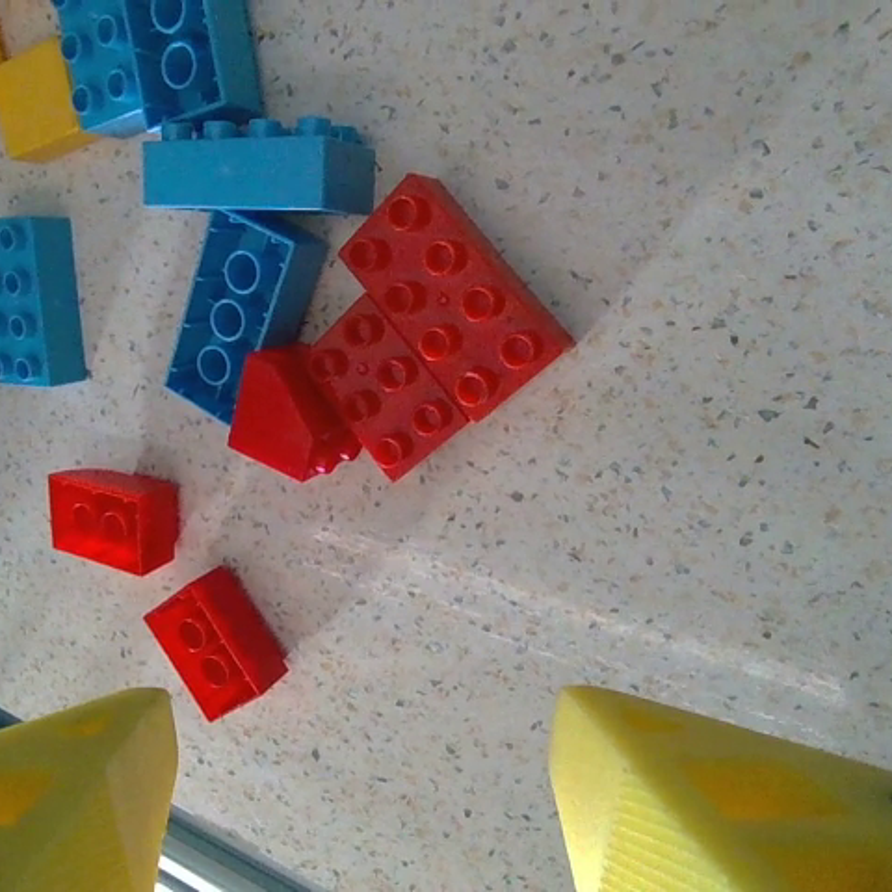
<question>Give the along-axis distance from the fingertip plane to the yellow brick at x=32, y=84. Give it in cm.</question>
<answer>21.4 cm along the approach axis.</answer>
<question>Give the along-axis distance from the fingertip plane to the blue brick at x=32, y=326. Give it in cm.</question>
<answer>19.7 cm along the approach axis.</answer>
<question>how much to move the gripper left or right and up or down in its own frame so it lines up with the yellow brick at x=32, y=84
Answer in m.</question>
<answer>Move the gripper 0.114 m left and 0.076 m up.</answer>
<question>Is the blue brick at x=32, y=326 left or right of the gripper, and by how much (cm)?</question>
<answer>I'd say 12.2 cm left.</answer>
